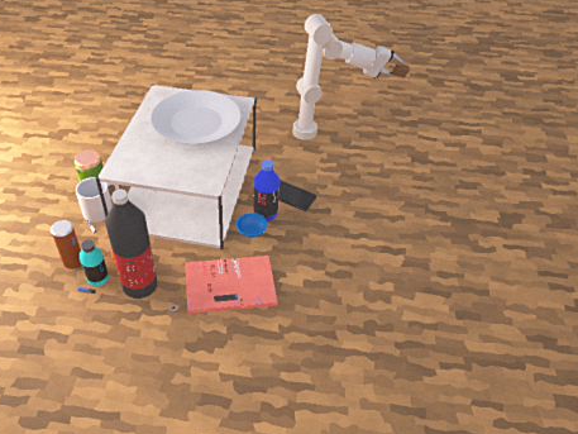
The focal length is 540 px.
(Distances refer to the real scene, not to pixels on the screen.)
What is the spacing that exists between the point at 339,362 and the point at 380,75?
959 mm

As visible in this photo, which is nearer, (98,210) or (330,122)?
(98,210)

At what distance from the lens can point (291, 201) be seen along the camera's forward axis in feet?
5.118

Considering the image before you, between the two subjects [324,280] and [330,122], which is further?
[330,122]

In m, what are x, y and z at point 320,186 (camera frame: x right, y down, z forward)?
(0.093, -0.090, 1.625)

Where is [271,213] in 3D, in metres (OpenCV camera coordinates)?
(-0.049, -0.010, 1.493)

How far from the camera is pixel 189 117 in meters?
1.502

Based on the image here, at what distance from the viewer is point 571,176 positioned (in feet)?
5.660

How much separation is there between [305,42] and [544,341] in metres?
1.449

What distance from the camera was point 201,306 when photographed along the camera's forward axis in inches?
50.43

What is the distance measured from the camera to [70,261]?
4.330 feet

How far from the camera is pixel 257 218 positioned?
4.899 ft

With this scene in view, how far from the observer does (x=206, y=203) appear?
5.019ft

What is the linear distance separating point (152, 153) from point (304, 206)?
44.9 centimetres

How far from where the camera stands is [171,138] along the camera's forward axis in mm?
1402

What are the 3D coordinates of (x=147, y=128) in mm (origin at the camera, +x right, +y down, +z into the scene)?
(-387, -242, 1462)

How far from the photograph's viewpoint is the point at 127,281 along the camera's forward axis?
4.113 ft

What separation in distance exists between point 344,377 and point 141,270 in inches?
20.46

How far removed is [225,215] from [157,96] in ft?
1.348

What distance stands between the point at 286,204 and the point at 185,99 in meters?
0.417
